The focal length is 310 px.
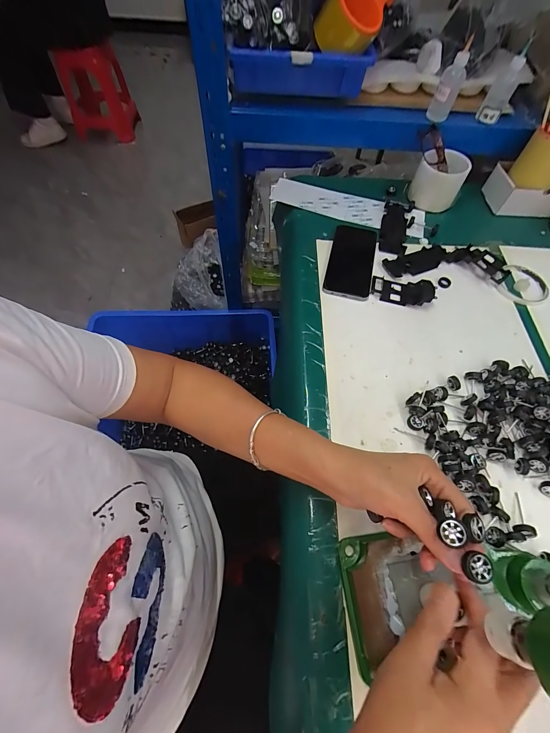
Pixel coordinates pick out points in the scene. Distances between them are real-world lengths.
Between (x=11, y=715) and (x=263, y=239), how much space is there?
85.3 cm

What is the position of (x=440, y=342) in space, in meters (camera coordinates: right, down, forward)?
(0.246, -0.036, 0.457)

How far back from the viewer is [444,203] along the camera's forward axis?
0.586 meters

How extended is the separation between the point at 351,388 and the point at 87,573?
1.083 ft

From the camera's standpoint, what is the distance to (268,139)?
56.9cm

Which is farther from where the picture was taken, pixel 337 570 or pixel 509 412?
pixel 509 412

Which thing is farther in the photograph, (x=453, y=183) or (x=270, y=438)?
(x=453, y=183)

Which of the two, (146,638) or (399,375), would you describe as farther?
(399,375)

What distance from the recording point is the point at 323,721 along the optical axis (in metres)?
0.265

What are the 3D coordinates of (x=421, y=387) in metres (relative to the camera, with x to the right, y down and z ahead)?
(0.197, 0.029, 0.413)

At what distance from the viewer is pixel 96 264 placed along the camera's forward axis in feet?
5.237

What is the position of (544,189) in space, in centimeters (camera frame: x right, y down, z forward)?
(49.7, -32.6, 56.6)

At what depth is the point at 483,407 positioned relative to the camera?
0.397 metres

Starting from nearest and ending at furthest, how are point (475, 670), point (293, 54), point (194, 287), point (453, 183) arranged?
point (475, 670) < point (293, 54) < point (453, 183) < point (194, 287)

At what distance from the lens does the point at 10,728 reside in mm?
148

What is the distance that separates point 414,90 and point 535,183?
0.283m

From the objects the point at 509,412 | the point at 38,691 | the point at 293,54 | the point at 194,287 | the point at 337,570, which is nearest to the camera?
the point at 38,691

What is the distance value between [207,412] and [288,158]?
151.7 centimetres

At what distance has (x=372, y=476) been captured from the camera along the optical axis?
0.253 m

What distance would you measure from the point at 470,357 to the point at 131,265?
158.0 centimetres

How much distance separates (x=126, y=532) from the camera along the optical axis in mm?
237

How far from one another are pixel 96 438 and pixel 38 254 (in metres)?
1.951

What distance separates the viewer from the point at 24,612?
164 millimetres
